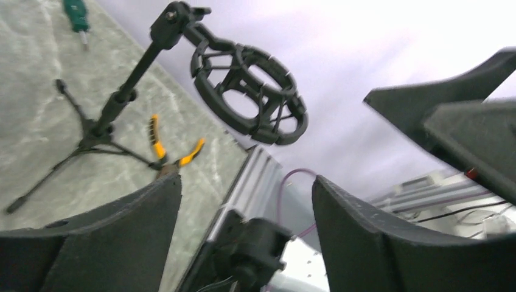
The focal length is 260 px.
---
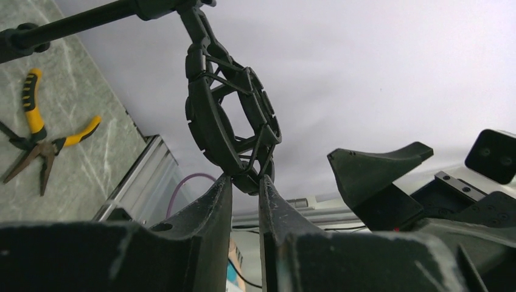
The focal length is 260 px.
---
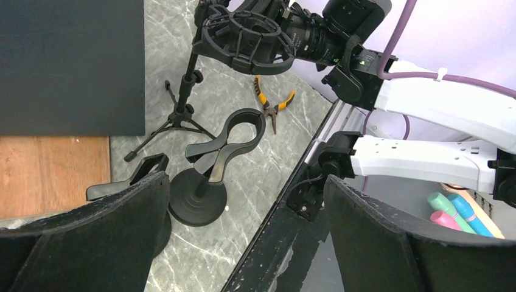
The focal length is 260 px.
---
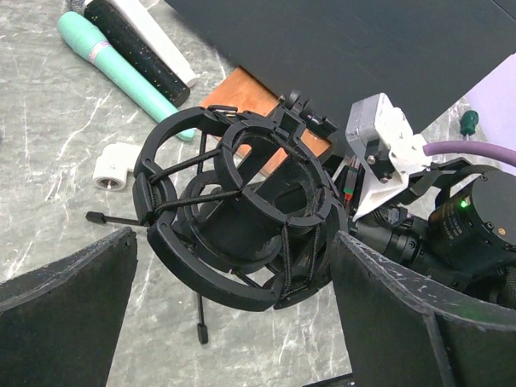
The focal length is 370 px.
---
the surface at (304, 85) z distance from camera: 0.571 meters.
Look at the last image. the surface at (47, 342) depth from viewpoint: 0.081 meters.
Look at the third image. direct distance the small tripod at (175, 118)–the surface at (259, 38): 0.296 meters.
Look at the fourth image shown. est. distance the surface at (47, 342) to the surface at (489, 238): 0.247 meters.
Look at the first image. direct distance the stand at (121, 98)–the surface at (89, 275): 0.253 meters.
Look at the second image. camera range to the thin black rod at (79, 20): 0.165 meters.
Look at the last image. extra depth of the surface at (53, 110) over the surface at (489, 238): 0.226 meters.
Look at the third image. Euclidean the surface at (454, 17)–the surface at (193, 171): 0.582 meters.
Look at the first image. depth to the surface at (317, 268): 0.363 meters.
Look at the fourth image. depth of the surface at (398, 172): 0.241 meters.
